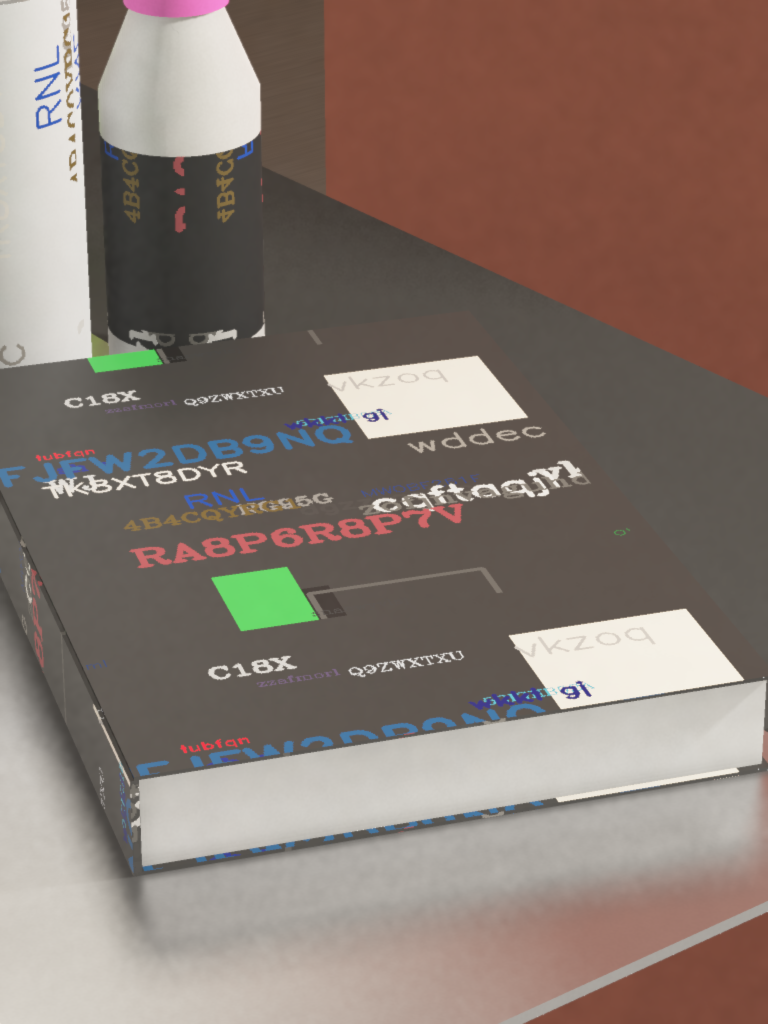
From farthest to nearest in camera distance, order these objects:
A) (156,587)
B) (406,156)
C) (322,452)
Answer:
1. (406,156)
2. (322,452)
3. (156,587)

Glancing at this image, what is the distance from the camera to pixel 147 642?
792mm

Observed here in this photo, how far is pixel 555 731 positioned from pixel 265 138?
2.764 m

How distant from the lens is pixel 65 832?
765mm

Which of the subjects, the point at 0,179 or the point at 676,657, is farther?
the point at 0,179

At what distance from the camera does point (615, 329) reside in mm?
1031

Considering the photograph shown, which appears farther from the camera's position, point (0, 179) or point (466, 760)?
point (0, 179)

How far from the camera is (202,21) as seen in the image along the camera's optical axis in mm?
939

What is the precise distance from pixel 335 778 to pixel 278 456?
14.9 cm

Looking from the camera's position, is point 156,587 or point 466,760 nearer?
point 466,760

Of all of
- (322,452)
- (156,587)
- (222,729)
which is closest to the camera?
(222,729)

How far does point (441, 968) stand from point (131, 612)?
13.8cm

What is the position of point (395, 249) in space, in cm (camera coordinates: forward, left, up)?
(109.0, -0.4, 8.6)

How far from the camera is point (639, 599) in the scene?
2.660 feet

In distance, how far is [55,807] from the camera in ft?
2.541

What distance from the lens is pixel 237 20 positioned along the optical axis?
3.842 metres

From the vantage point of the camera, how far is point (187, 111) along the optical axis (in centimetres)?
93.9

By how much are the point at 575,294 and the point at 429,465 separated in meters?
0.425

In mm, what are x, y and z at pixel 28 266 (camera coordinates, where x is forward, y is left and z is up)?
(933, 100, 69)

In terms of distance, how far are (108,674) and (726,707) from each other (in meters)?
0.145

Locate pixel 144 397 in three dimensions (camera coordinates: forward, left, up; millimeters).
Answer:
(917, 66, 32)

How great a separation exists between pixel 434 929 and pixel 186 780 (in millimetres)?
65

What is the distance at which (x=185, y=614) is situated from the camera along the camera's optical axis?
31.66 inches
